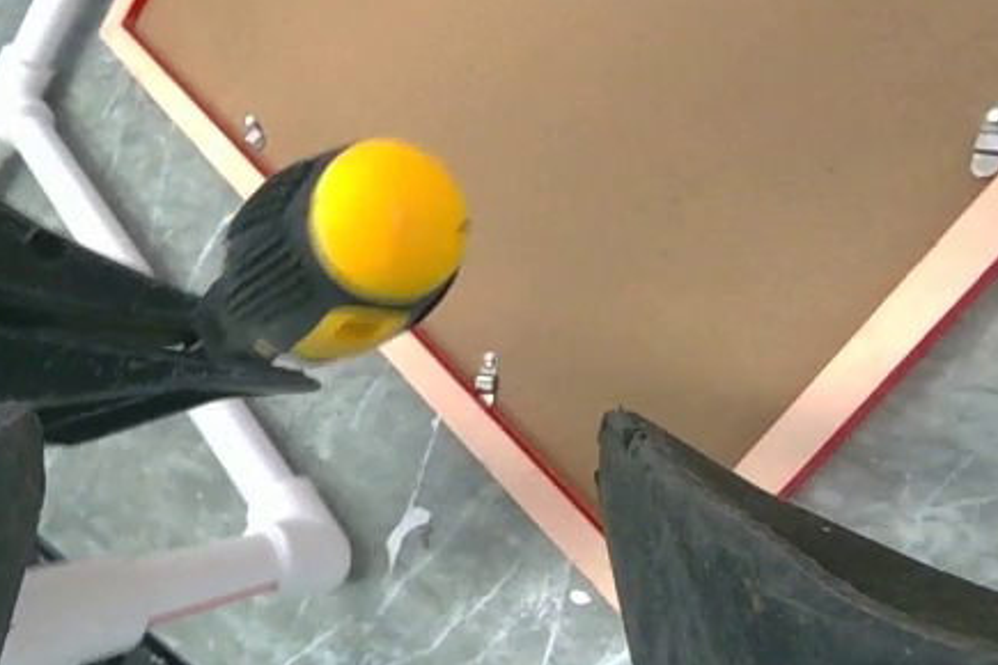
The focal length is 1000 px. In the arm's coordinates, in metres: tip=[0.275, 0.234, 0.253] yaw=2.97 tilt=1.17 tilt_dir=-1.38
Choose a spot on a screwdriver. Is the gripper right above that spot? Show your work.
Screwdriver: at (347, 232)
Where the gripper would land: (794, 442)
Error right in the image ≈ 0.024 m, ignoring height (the point only appears left of the landing spot because of the viewpoint)
Error up in the image ≈ 0.022 m
Image right, in the arm's axes = (cos(yaw), sin(yaw)) = (cos(2.97), sin(2.97)) = (-0.985, 0.171)
Image up, in the arm's axes = (-sin(yaw), cos(yaw)) = (-0.171, -0.985)
Move = error right × image right + error up × image up = 0.024 × (-0.985, 0.171) + 0.022 × (-0.171, -0.985) = (-0.027, -0.018) m
Target = tip + move = (0.275, 0.234) + (-0.027, -0.018) = (0.248, 0.216) m
Length of the move = √((-0.027)² + (-0.018)²) = 0.032 m
Lined up (within 0.02 m)? 0.032 ≥ 0.02, so no
